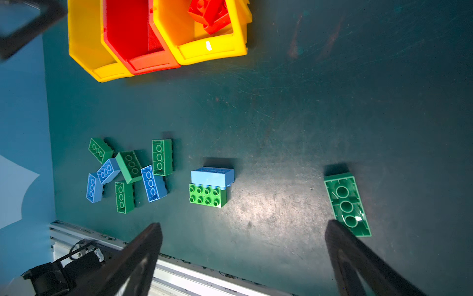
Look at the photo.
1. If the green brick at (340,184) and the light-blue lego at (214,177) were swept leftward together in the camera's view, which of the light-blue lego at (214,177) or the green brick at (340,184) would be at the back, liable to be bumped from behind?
the green brick
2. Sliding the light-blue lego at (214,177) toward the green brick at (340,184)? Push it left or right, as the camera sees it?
right
